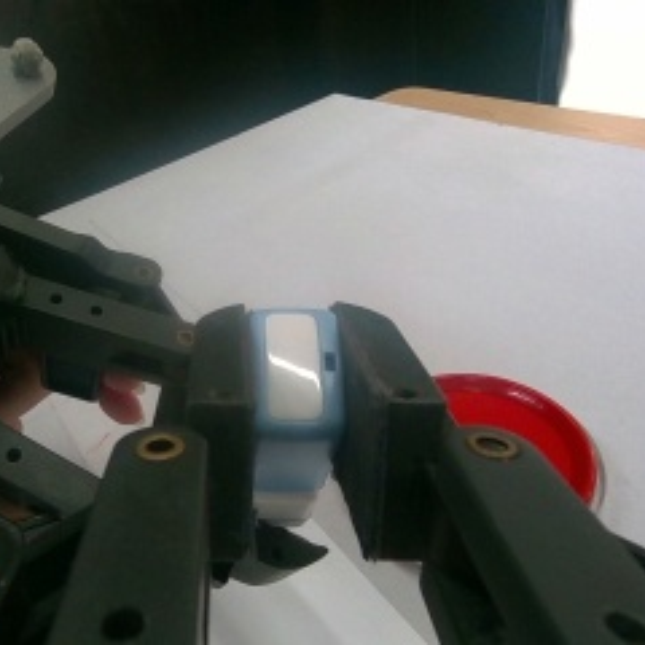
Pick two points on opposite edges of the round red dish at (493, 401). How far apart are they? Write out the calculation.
Physical size ≈ 6.2 cm
Edge pixels: (445, 374), (600, 470)
Size in the image = √((600 − 445)² + (470 − 374)²) = 182 px
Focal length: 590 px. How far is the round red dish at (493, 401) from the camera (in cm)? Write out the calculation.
Distance = focal length × physical size ÷ size in the image = 590 × 6.2 ÷ 182 = 20.1 cm
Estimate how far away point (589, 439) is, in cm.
18.9
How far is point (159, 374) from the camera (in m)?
0.147
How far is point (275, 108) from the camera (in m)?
1.238
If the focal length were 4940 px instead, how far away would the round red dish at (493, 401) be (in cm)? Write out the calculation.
Distance = focal length × physical size ÷ size in the image = 4940 × 6.2 ÷ 182 = 168.3 cm
